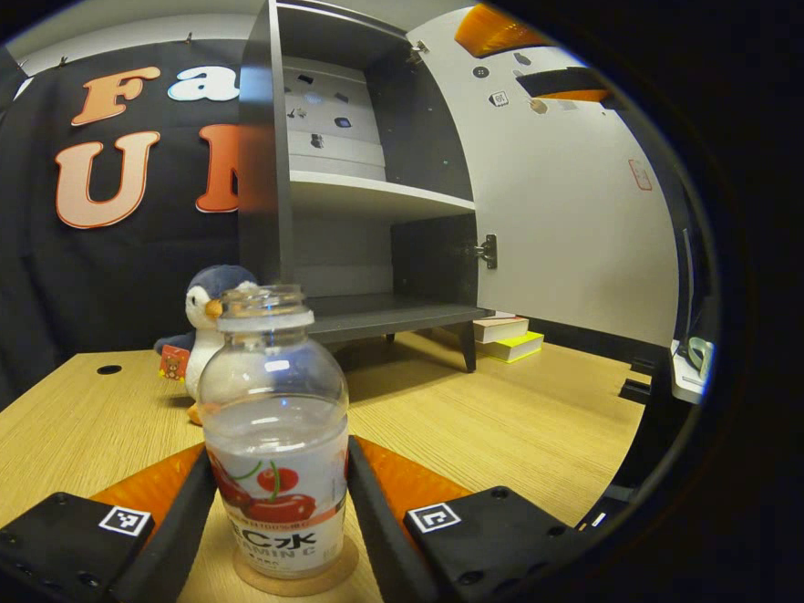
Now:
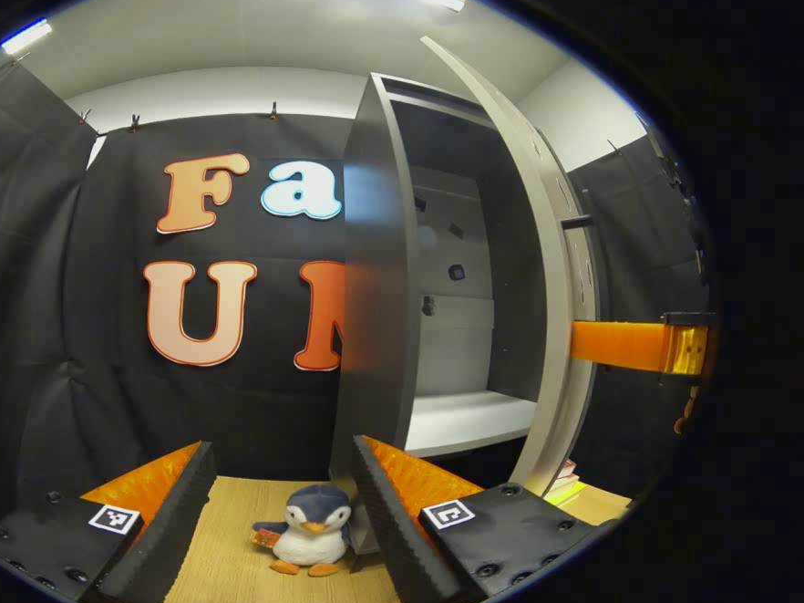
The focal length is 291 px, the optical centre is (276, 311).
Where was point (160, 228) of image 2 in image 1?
[74, 122]
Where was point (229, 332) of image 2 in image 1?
[133, 187]
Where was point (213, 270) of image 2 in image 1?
[120, 142]
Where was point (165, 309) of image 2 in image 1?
[73, 183]
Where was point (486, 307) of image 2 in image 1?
[374, 149]
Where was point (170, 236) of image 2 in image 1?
[82, 127]
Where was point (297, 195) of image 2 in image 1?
[200, 87]
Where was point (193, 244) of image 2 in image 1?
[103, 129]
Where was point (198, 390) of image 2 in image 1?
[104, 256]
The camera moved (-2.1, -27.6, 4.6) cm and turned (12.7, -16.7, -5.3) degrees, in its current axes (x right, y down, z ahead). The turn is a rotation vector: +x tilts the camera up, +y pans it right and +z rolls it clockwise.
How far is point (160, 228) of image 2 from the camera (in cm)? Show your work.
In image 1: (74, 122)
Lens distortion: too large to triangulate
Estimated depth: about 75.8 cm
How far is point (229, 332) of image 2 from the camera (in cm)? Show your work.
In image 1: (133, 187)
Lens distortion: too large to triangulate
Estimated depth: about 74.2 cm
